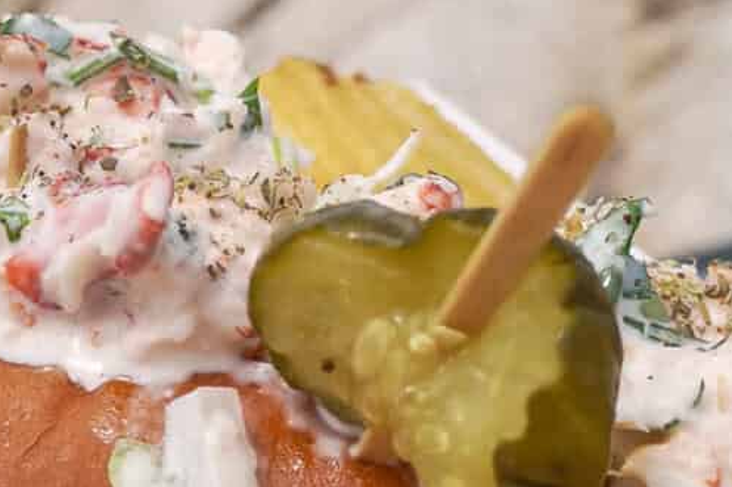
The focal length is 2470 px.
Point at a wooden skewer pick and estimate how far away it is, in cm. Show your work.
Position in the image: (517, 233)
Edge pixels: (366, 459), (599, 112)
Apparent size = √((599 - 366)² + (459 - 112)²) = 418 px
True size ≈ 4.1 cm
Distance = focal length × true size / apparent size = 2470 × 4.1 / 418 = 24.2 cm
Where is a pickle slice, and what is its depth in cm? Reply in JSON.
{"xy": [452, 384], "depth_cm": 26.1}
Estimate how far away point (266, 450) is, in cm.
29.0
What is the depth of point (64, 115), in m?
0.338
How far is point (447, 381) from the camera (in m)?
0.261
